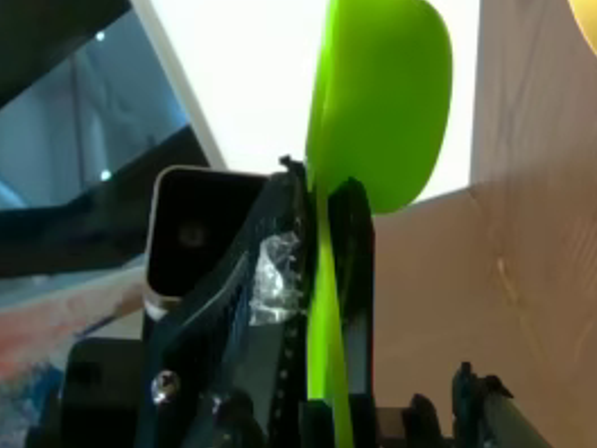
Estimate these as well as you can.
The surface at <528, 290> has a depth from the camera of 1028 mm.
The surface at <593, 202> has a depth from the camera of 687 mm.
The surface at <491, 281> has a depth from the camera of 1133 mm.
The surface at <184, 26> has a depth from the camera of 769 mm.
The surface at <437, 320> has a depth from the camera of 1124 mm.
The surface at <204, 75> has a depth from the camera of 839 mm.
